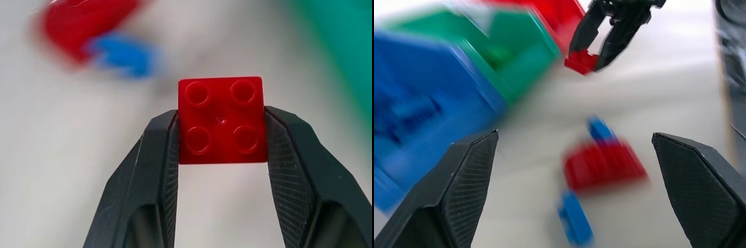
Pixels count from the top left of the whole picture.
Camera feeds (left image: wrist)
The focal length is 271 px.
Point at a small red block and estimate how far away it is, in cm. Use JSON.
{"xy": [221, 120], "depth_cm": 9.4}
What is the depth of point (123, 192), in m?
0.06
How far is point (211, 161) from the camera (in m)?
0.09
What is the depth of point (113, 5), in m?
0.15
